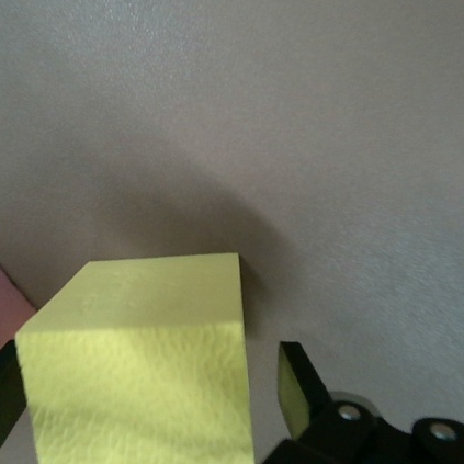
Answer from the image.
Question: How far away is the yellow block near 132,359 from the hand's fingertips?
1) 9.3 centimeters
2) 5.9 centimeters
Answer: 2

